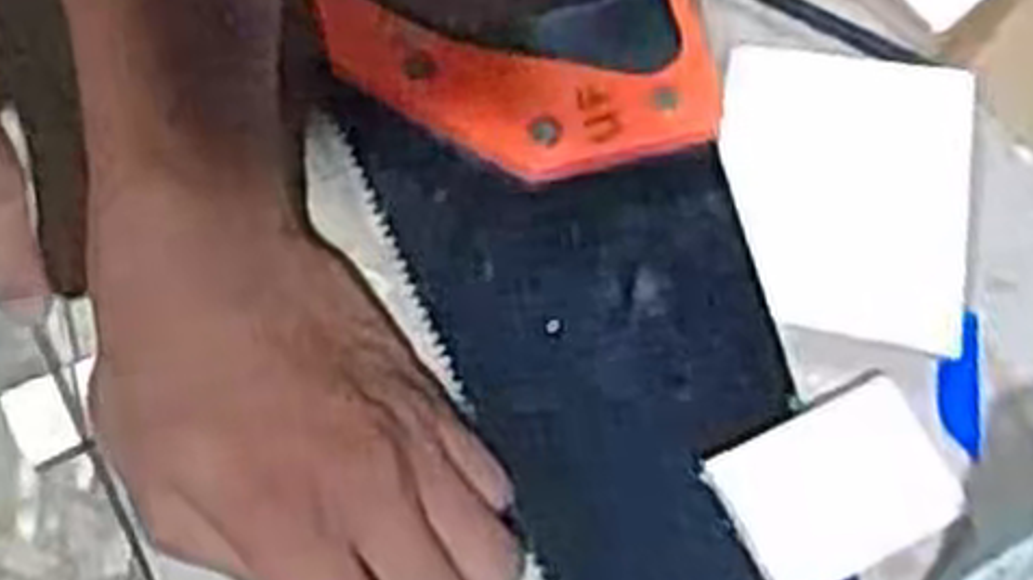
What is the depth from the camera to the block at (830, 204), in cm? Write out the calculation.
Edges: (846, 55), (846, 343)
True span across the line of sight ≈ 8.6 cm
Apparent span = 343 - 55 = 288 px
Focal length ≈ 1730 px
Depth = focal length * true span / apparent span = 1730 * 8.6 / 288 = 51.7 cm
